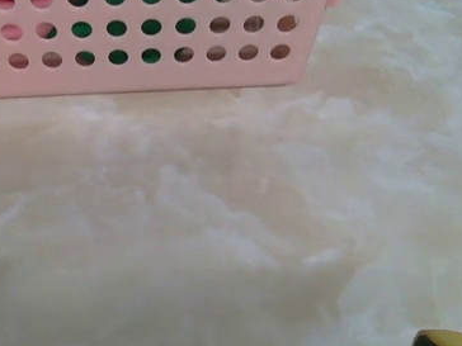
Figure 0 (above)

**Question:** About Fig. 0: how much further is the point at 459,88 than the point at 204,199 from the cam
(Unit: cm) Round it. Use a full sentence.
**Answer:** The difference in camera distance, the point at 459,88 minus the point at 204,199, is 7 cm.

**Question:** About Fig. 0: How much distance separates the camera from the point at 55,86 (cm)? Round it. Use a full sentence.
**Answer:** The camera is separated from the point at 55,86 by 22 cm.

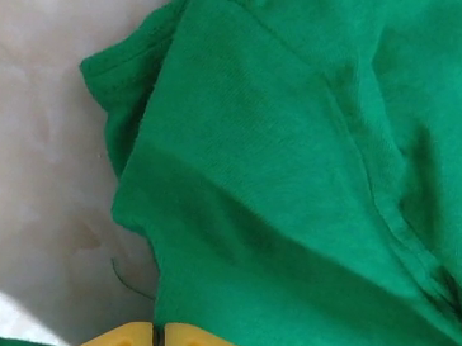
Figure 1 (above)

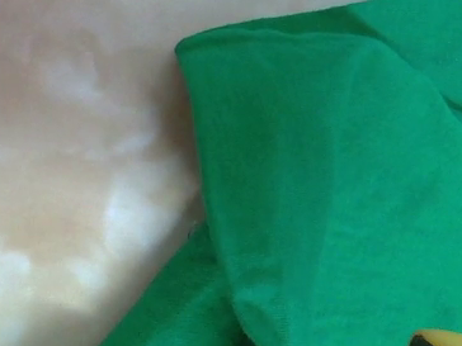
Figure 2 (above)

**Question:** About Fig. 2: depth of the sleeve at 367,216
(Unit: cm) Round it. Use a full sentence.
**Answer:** The camera sees the sleeve at 367,216 at a depth of 19 cm.

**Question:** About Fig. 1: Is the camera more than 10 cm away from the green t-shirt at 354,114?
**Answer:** yes

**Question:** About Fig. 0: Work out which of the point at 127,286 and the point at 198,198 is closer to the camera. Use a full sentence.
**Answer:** Between the point at 127,286 and the point at 198,198, the one closer to the camera is the point at 127,286.

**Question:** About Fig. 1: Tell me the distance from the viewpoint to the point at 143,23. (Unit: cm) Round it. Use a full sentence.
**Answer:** Looking through the camera, the point at 143,23 is about 15 cm away.

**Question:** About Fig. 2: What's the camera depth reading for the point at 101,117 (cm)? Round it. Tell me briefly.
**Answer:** The point at 101,117 sits 16 cm from the camera.

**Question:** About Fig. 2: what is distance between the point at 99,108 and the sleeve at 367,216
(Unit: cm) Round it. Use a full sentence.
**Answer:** Taking depth into account, the point at 99,108 and the sleeve at 367,216 are 10 cm apart.

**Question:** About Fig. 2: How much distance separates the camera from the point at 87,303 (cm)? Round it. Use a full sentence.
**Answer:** The camera sees the point at 87,303 at a depth of 15 cm.

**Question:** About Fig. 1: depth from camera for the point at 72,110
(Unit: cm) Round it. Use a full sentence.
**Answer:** In camera coordinates, the point at 72,110 has a depth of 14 cm.

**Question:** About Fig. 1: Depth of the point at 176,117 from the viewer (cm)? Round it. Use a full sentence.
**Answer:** Seen from the camera, the point at 176,117 lies at a depth of 14 cm.

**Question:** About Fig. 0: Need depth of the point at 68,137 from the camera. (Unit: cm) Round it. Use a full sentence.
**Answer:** The point at 68,137 has a depth from the camera of 21 cm.

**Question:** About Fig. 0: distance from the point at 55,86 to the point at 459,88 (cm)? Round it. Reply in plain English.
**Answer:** Straight-line distance, the point at 55,86 to the point at 459,88: 20 cm.

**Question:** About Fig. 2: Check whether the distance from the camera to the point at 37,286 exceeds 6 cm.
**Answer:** yes

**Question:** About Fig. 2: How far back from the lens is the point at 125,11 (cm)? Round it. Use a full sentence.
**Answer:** The camera sees the point at 125,11 at a depth of 17 cm.

